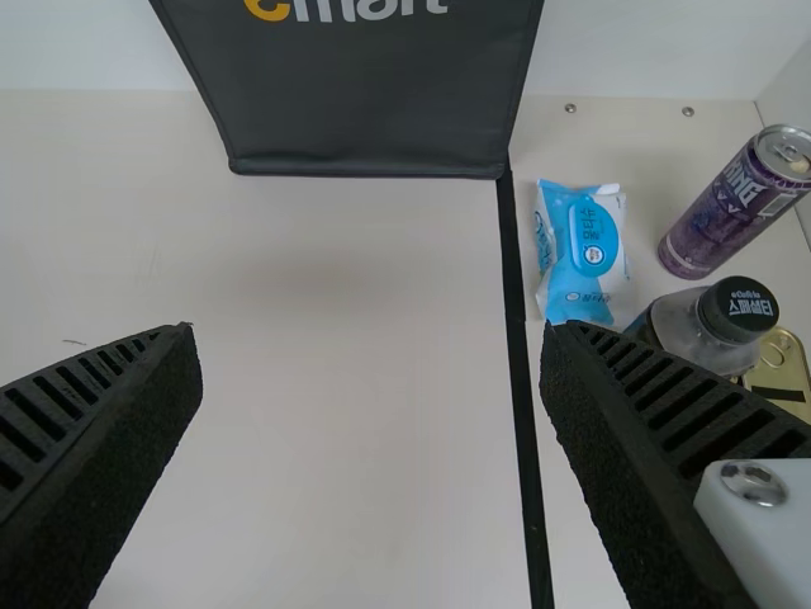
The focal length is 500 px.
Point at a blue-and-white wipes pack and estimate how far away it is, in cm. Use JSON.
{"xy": [581, 251], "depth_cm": 43.6}
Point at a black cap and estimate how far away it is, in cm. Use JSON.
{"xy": [738, 310], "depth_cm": 29.3}
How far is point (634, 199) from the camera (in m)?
0.54
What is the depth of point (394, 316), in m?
0.47
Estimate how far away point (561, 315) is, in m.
0.45
